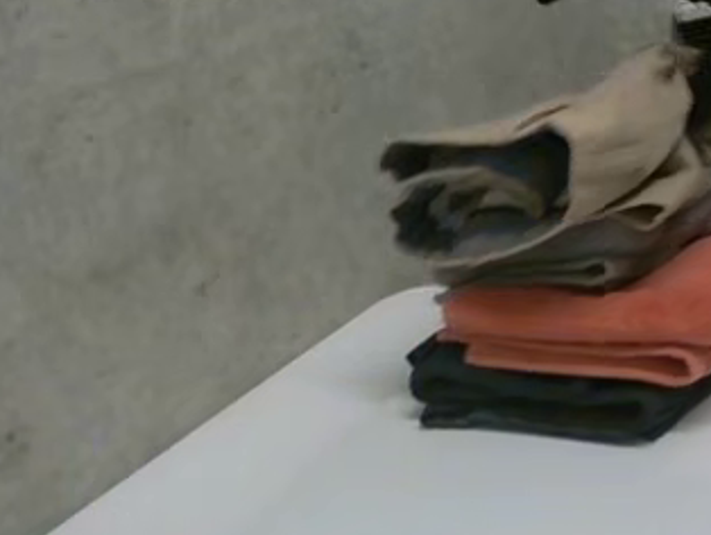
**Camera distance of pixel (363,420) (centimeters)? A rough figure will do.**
69 centimeters or so.

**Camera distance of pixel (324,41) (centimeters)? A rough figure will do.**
94 centimeters or so.

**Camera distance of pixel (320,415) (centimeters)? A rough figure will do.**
73 centimeters or so.

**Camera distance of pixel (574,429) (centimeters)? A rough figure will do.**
55 centimeters or so.

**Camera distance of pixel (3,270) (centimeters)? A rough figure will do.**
69 centimeters or so.

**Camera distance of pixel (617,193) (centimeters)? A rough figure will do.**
51 centimeters or so.

